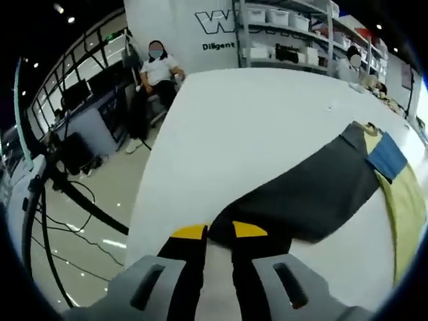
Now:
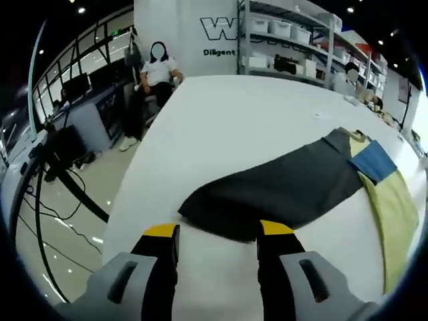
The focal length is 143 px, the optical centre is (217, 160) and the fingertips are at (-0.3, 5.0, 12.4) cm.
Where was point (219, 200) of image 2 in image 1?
[248, 215]
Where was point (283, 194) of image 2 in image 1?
[310, 204]
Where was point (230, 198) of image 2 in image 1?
[258, 214]
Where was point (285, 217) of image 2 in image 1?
[309, 227]
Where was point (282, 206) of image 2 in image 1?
[307, 215]
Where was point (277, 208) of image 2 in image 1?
[302, 218]
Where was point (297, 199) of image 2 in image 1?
[323, 208]
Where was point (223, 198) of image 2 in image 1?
[252, 213]
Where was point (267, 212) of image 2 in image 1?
[291, 223]
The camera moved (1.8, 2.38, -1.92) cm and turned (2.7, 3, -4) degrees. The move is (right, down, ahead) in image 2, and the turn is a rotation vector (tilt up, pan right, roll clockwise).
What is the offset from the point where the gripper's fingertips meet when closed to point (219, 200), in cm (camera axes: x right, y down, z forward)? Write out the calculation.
In image 1: (248, 215)
Lens distortion: too large to triangulate
Depth by eye: about 14.8 cm
Right of the camera: about 0.2 cm
Down from the camera: about 4.3 cm
From the fingertips = (right, down, depth) - fingertips = (0.2, 4.3, 14.8) - (-0.3, 5.0, 12.4) = (0.5, -0.7, 2.4) cm
Between the fingers? no
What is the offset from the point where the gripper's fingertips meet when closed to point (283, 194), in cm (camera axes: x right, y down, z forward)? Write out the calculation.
In image 1: (310, 204)
Lens distortion: too large to triangulate
Depth by eye: about 15.7 cm
Right of the camera: about 8.0 cm
Down from the camera: about 4.2 cm
From the fingertips = (right, down, depth) - fingertips = (8.0, 4.2, 15.7) - (-0.3, 5.0, 12.4) = (8.3, -0.8, 3.3) cm
Between the fingers? no
